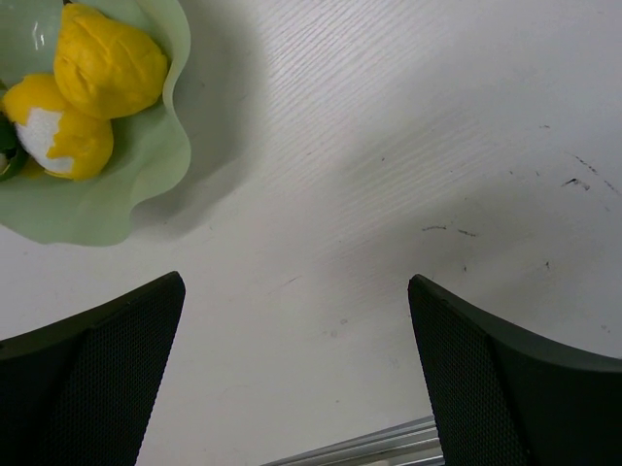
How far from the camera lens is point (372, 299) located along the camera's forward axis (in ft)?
0.95

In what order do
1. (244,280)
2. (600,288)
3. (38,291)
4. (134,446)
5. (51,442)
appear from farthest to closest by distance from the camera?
(38,291) > (244,280) > (600,288) > (134,446) > (51,442)

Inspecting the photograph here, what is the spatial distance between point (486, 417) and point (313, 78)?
0.727 ft

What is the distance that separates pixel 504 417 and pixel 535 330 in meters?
0.23

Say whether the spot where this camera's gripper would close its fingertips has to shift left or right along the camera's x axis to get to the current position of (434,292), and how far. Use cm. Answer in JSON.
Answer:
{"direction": "right", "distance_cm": 4.5}

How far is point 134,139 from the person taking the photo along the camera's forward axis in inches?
11.49

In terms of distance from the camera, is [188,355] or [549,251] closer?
[549,251]

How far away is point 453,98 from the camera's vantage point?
23.0 centimetres

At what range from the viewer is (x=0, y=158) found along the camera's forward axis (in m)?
0.25

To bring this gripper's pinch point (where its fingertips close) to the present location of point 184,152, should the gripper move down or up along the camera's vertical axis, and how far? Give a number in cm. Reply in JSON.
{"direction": "up", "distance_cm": 6.8}

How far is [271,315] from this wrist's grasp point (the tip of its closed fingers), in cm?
17.7

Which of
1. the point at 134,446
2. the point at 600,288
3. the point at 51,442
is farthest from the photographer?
the point at 600,288

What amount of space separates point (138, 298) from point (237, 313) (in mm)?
218

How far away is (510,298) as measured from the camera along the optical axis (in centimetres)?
26.2

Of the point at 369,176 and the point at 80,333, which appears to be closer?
the point at 80,333

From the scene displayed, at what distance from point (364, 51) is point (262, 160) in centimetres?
9.9

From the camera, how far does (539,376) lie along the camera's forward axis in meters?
0.06

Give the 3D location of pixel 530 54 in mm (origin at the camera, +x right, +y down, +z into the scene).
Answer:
(124, -104, 213)

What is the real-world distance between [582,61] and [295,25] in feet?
0.55

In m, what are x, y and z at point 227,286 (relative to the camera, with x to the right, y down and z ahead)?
(-0.070, 0.040, 0.320)

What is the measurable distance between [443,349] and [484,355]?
0.088 ft

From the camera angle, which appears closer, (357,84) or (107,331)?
(107,331)

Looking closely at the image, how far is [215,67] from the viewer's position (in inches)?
10.27

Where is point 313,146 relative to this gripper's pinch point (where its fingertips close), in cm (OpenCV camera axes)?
(0.8, -8.0, 11.3)

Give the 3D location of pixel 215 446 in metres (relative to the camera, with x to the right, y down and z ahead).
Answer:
(-0.100, 0.215, 0.392)

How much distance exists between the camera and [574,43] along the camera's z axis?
20.6 cm

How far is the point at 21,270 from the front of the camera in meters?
0.38
